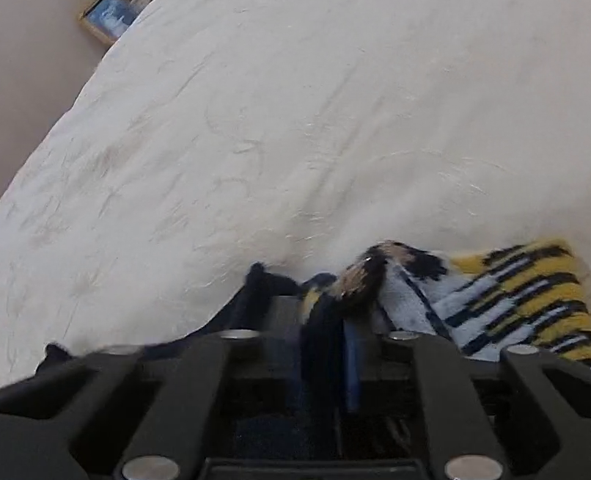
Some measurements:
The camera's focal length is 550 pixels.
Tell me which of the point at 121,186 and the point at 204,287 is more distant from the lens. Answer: The point at 121,186.
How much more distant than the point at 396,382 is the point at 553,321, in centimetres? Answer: 4.4 cm.
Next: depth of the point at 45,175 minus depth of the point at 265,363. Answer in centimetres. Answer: 55.2 cm.
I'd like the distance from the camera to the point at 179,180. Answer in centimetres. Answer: 39.6 cm.
